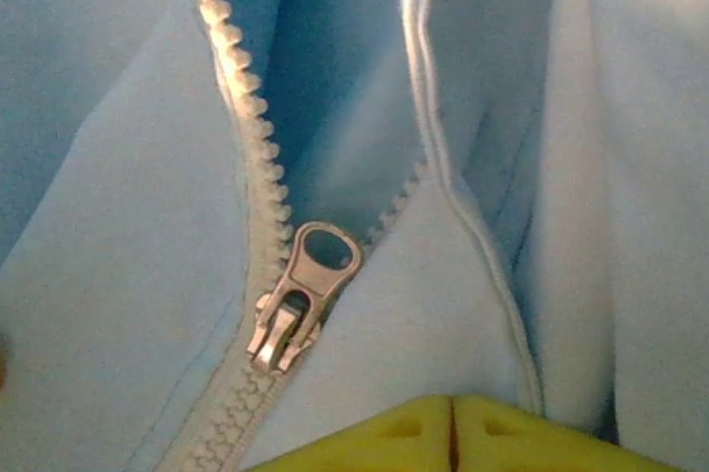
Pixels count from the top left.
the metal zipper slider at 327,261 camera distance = 10 cm
